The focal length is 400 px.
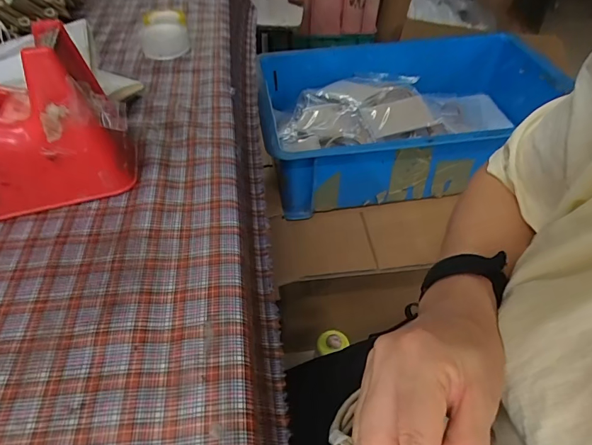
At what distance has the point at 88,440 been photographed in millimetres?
184

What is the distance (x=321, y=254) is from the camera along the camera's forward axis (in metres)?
0.665

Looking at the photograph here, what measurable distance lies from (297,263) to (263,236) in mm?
273

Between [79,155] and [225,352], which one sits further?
[79,155]

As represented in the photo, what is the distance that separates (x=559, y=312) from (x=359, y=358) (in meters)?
0.322

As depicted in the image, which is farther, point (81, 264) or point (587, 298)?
point (81, 264)

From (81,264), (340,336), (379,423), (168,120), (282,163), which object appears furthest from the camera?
(340,336)

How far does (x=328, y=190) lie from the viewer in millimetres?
707

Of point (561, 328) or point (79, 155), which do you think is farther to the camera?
point (79, 155)

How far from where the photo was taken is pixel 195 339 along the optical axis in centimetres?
21.6

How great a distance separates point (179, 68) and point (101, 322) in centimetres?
27.7

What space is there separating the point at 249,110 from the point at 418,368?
395 millimetres

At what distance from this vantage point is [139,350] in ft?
0.694

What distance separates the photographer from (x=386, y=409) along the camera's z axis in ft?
0.655

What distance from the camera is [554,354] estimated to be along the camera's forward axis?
21.6cm

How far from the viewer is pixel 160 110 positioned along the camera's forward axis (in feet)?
1.151

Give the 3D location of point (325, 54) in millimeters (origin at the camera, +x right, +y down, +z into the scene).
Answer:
(67, -384, 908)

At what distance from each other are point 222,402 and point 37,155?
0.188 meters

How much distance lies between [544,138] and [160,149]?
0.304 meters

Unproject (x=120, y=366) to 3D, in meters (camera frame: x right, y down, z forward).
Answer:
(-0.091, 0.074, 0.205)

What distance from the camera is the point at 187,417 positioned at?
19.2 centimetres

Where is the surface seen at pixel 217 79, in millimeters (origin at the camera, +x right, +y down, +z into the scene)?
(-77, -138, 386)

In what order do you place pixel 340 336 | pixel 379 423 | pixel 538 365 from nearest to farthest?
pixel 379 423 → pixel 538 365 → pixel 340 336
